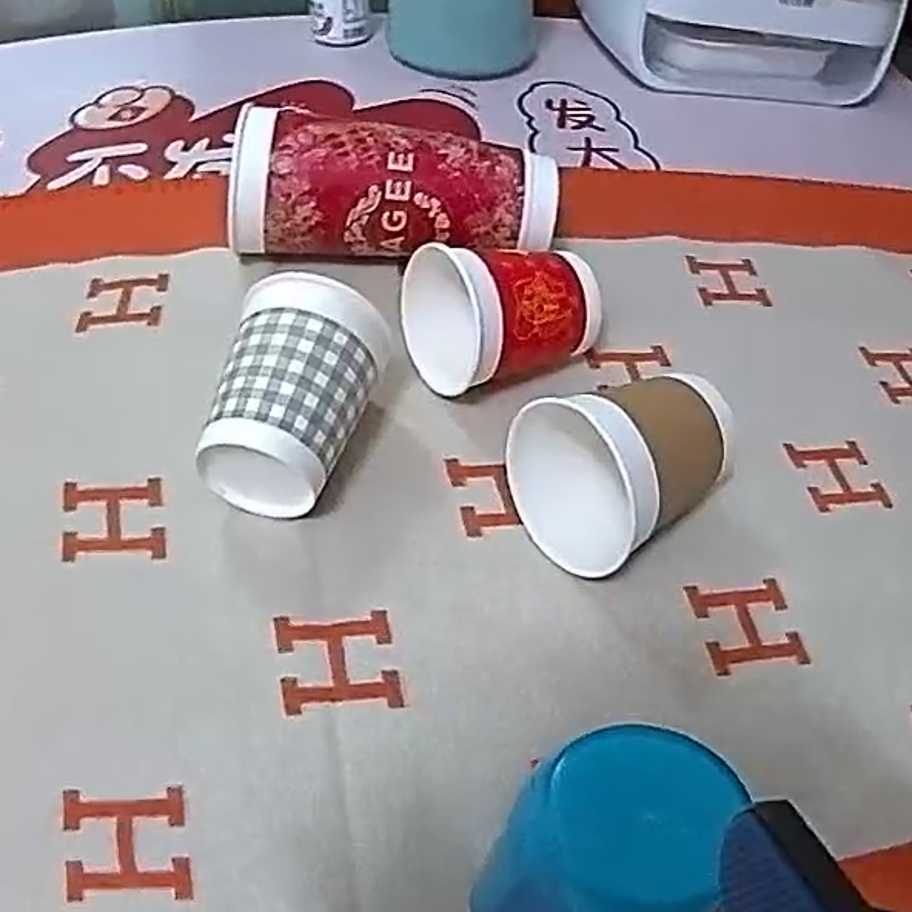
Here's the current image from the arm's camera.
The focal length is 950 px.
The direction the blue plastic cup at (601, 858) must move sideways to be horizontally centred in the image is left.
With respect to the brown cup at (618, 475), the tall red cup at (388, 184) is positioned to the left in the frame.
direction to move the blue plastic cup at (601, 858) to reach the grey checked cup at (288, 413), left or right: left
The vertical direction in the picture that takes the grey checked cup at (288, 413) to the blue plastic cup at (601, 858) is down.
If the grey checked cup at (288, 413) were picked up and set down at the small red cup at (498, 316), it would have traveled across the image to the right.
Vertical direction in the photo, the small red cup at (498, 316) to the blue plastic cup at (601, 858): down.
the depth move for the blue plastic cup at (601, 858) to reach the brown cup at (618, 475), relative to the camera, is farther
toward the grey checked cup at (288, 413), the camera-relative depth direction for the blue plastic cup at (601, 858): farther
